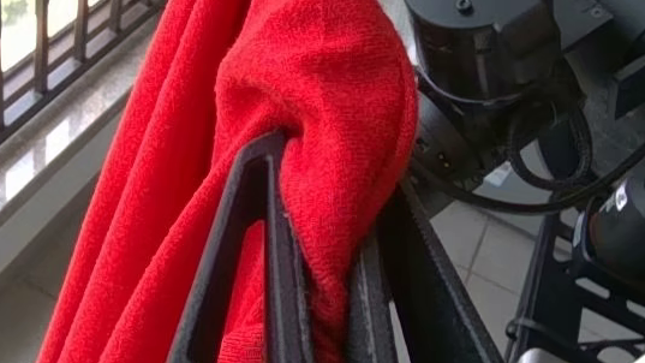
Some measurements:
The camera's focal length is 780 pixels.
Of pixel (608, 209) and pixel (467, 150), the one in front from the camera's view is pixel (467, 150).
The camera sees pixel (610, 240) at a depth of 68.9 cm.
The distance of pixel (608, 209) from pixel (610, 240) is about 2.6 cm.
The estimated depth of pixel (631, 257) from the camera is 68.2 cm.
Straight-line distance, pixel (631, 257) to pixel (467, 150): 37.1 cm.
